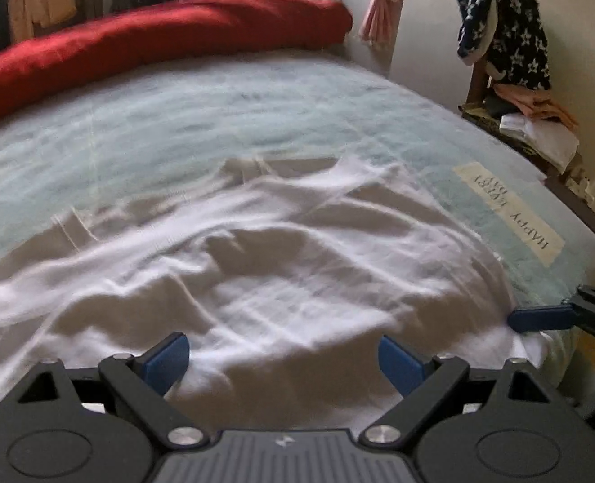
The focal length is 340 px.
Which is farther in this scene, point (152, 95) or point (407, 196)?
point (152, 95)

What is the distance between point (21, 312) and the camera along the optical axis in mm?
150

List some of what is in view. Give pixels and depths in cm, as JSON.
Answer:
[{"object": "white T-shirt", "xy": [243, 270], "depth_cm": 19.6}]

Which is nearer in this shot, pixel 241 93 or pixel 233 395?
pixel 233 395

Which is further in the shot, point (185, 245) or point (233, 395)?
point (185, 245)

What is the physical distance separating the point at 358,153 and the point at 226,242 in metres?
0.205

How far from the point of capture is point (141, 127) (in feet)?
1.158

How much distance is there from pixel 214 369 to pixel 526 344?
0.211 metres

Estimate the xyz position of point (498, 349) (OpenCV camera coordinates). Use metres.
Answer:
(0.135, 0.070, 0.185)

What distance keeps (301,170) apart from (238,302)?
149 mm

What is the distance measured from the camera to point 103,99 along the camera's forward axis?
436 millimetres

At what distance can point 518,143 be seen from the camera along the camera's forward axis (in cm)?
81.1

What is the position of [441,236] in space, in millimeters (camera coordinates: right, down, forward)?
(107, -4, 233)

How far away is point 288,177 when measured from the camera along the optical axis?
0.281 metres

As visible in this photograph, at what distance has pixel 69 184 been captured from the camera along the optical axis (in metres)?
0.262

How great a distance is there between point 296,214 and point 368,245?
54 mm

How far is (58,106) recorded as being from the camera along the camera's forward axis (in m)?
0.430

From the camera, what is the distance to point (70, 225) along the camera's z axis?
0.207m
